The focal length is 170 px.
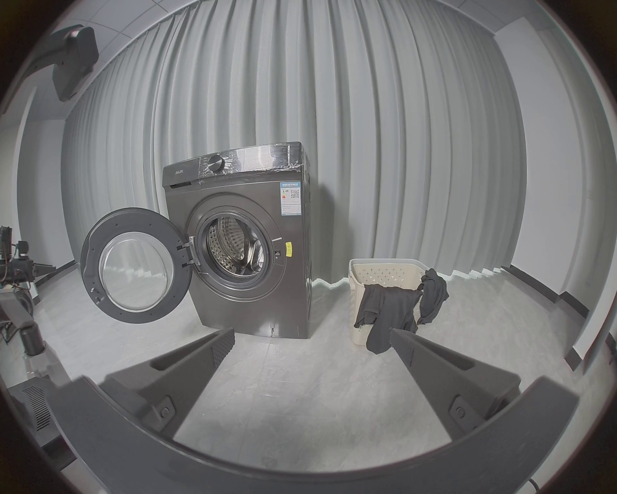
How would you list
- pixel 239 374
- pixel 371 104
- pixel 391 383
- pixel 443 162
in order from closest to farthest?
pixel 391 383
pixel 239 374
pixel 371 104
pixel 443 162

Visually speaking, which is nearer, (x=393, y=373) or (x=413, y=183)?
(x=393, y=373)

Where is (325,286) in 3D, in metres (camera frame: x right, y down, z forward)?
(0.123, 0.292, 1.212)

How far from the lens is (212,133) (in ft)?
2.920

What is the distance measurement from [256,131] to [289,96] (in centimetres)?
30.9

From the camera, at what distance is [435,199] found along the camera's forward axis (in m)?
1.007

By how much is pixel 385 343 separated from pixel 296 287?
0.430 m

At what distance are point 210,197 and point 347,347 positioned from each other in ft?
2.817

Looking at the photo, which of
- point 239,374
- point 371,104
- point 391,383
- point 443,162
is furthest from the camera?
point 443,162

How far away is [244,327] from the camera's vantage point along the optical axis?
0.738 m

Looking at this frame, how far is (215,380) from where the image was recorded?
51.4 centimetres

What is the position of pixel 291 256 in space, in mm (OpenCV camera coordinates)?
(-61, 35, 594)

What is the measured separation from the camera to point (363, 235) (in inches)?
43.26

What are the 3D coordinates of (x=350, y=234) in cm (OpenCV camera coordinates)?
(29.6, -8.7, 115.8)

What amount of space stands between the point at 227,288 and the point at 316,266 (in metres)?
0.682

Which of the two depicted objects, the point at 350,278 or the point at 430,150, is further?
the point at 430,150

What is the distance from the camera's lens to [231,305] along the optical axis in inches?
27.37

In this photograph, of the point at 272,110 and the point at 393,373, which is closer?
the point at 393,373

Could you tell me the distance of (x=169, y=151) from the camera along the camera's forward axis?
2.967 feet

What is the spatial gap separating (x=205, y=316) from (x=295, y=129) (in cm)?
118.0

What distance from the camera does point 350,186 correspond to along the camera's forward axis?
1058 millimetres

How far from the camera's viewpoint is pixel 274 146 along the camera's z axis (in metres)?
0.477

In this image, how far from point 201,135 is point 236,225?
2.531 ft
